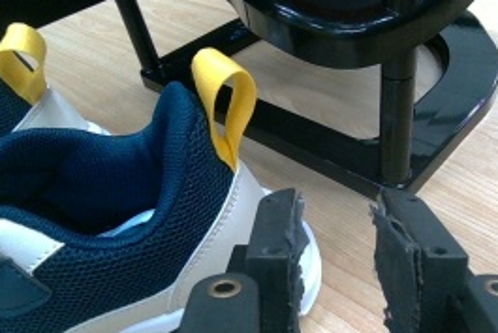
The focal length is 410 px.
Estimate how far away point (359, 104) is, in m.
0.300
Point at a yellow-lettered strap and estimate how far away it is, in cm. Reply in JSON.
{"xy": [23, 46], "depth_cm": 18.3}
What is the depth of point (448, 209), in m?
0.223
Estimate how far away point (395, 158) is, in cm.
21.2
